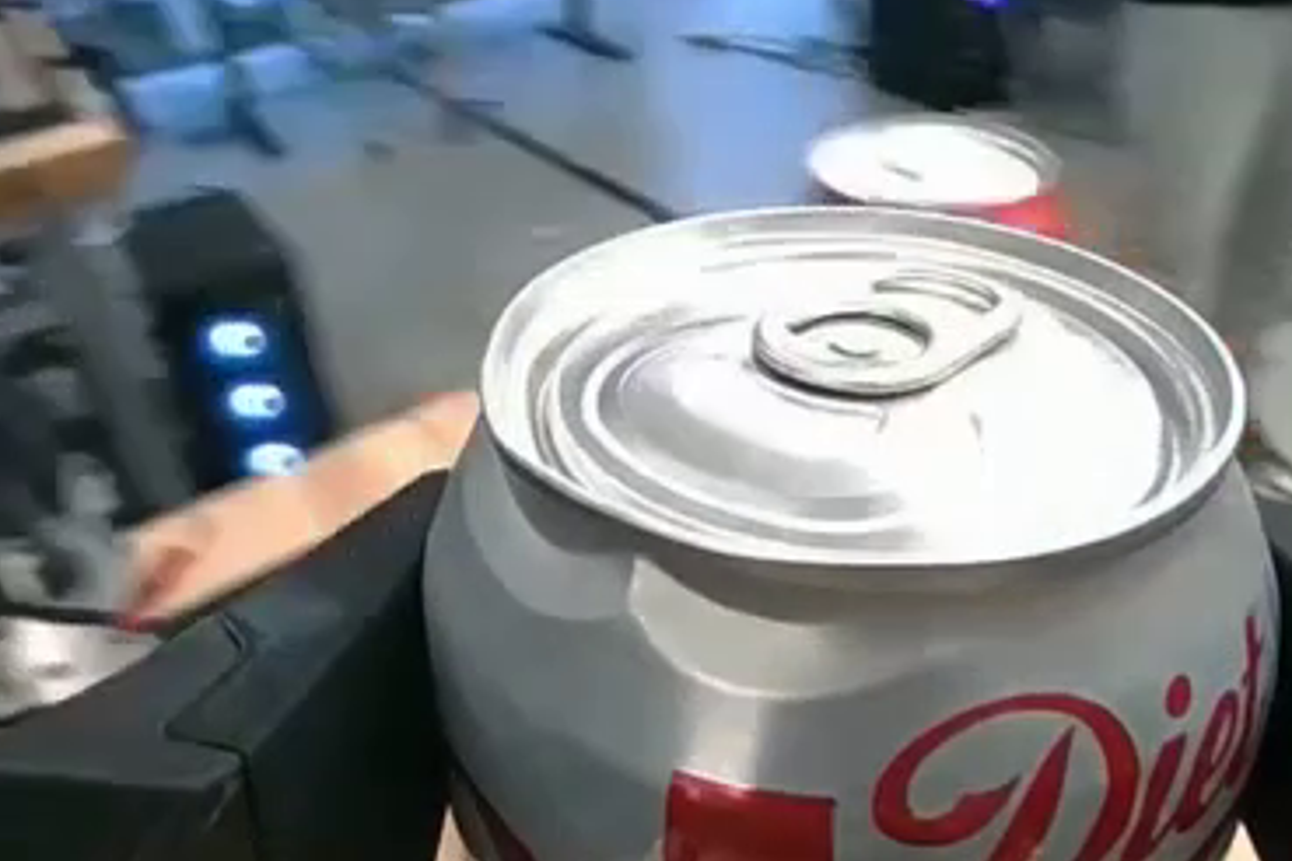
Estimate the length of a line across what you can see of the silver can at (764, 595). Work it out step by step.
Physical size ≈ 5.8 cm
Edge pixels: (428, 595), (1272, 595)
Apparent size = 1272 − 428 = 844 px
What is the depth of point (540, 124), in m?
3.750
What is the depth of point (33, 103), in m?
1.427
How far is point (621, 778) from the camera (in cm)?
6.7
